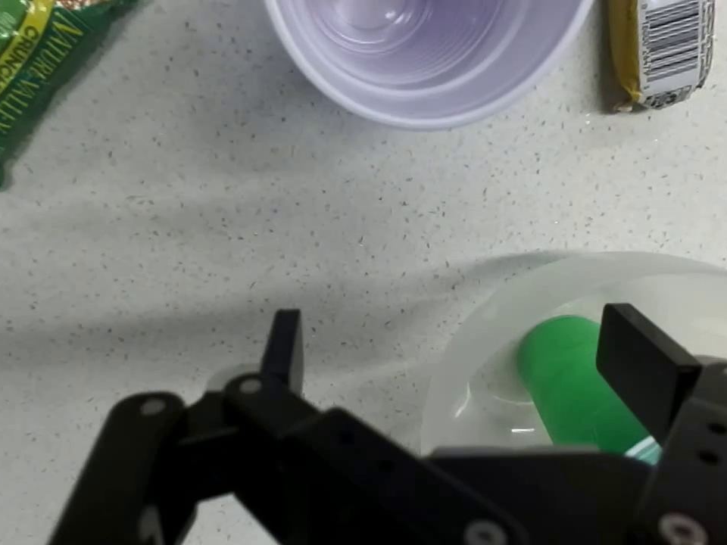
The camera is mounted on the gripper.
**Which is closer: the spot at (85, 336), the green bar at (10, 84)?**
The green bar at (10, 84).

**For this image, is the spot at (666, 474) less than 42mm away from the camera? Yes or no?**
No.

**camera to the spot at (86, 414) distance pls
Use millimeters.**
326mm.

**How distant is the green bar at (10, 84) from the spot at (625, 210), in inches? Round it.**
12in.

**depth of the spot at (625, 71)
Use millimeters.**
274mm.

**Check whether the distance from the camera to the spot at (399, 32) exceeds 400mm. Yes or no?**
No.

